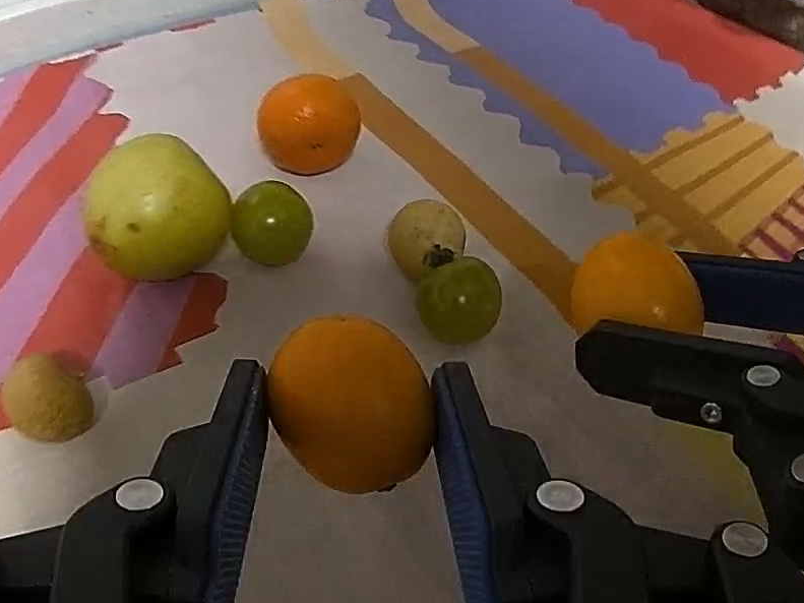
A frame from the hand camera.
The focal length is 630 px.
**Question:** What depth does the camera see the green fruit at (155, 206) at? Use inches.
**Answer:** 7.4

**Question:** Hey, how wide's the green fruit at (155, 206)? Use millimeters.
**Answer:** 45

